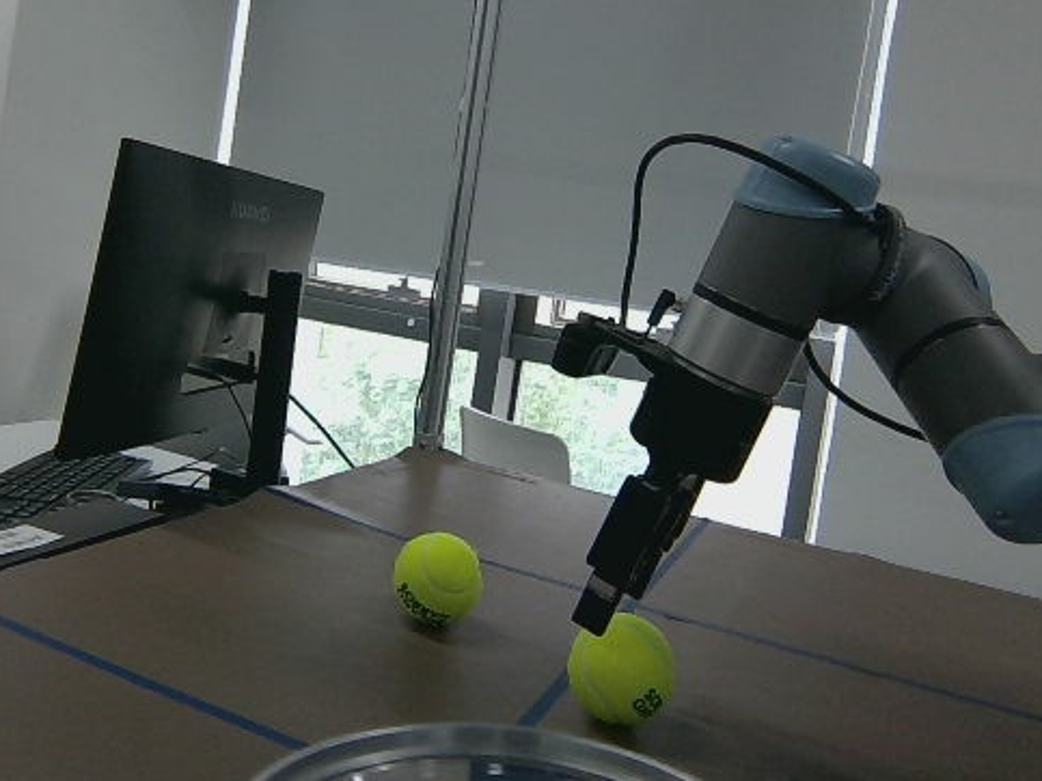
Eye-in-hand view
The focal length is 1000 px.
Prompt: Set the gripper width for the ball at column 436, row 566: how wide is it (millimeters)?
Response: About 67 millimeters across.

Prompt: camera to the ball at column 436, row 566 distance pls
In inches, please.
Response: The ball at column 436, row 566 sits about 29.7 inches away.

